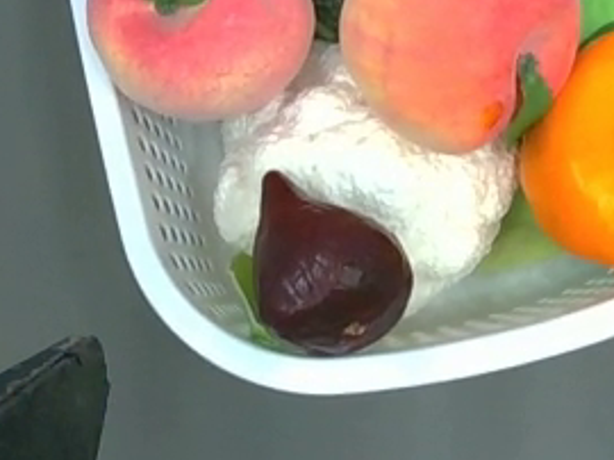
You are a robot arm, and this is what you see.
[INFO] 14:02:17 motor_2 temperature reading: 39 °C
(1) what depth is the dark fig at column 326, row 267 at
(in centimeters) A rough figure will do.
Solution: Approx. 29 cm.
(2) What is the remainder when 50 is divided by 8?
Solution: The remainder is 2, because 8 times 6 is 48.
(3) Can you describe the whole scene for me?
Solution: A white basket with slotted sides sits on a plain grey surface, seen from above. Inside are two pinkish peach-like fruits, an orange fruit, a dark reddish-brown fig-like fruit and a bumpy white item, with bits of green around them. A dark gripper tip shows at the lower left.
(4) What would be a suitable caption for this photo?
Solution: A white plastic basket holds a mix of colourful fruit and a lumpy white item.
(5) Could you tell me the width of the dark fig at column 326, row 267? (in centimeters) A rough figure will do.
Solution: Approx. 5 cm.
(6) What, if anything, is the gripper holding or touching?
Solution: Nothing that can be seen
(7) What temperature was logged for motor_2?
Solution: 39 °C
